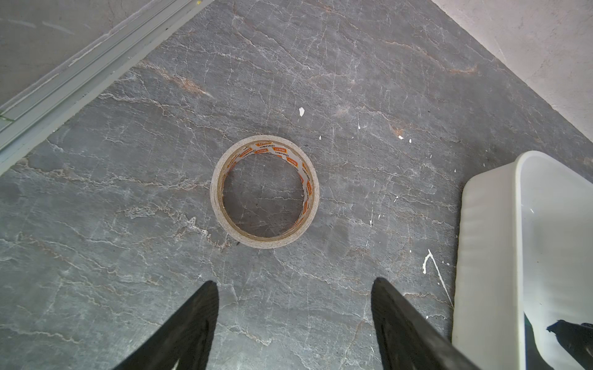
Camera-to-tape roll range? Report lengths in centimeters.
18.9 cm

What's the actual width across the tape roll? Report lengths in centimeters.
9.0 cm

